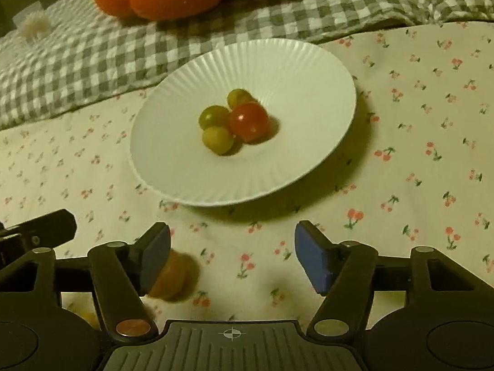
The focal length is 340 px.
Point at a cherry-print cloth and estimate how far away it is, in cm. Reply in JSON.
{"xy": [462, 154], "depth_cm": 23.6}
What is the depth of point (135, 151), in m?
0.30
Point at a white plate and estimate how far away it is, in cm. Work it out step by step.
Pixel: (301, 84)
Edges: (134, 169), (349, 73)
Size in pixels = √((349 - 134)² + (169 - 73)²) = 235 px
Actual size ≈ 20.7 cm
Distance from the camera = focal length × actual size / size in pixels = 340 × 20.7 / 235 = 29.9 cm
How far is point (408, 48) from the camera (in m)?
0.33
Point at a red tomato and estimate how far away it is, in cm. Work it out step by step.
Pixel: (249, 121)
Edges: (229, 129), (267, 115)
Size in pixels = √((267 - 229)² + (129 - 115)²) = 40 px
Actual size ≈ 3.6 cm
Distance from the camera = focal length × actual size / size in pixels = 340 × 3.6 / 40 = 30.6 cm
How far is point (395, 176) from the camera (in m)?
0.25
